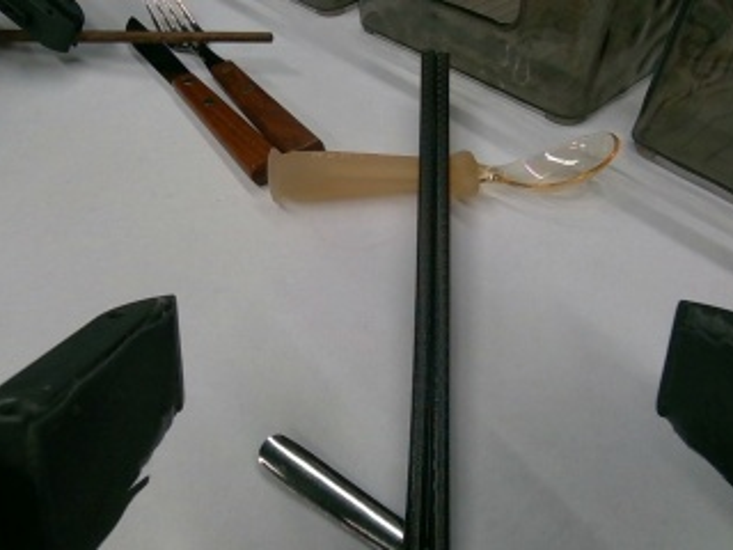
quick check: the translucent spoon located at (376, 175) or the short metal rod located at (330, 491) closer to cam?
The short metal rod

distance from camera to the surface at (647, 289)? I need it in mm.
156 millimeters

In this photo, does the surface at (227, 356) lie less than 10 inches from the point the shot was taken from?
Yes

